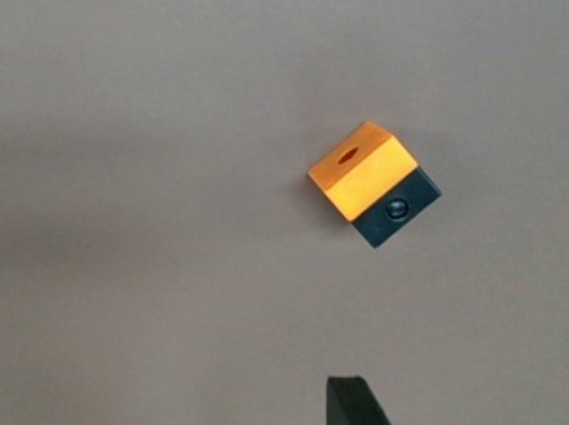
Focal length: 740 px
Input: Please report the distance between the lens and the spot at 459,168. A rough figure will do.
Output: 0.70 metres.
Input: Looking at this photo, what's the depth of the spot at 262,262? A rough figure will do.
Output: Its depth is about 0.70 metres.
Input: Looking at this photo, what's the depth of the spot at 537,256? A rough figure will do.
Output: Approximately 0.74 metres.
Input: Next, the distance between the spot at 537,256 and the spot at 461,324. A rough figure will do.
Output: Roughly 0.09 metres.
Input: What's the depth to the spot at 275,172? A rough figure will do.
Output: It's 0.67 metres away.
